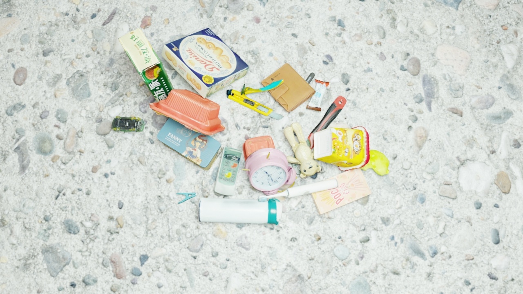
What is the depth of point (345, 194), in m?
1.04
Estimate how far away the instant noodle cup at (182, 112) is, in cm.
102.4
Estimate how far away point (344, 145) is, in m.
0.96
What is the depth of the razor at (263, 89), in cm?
109.0
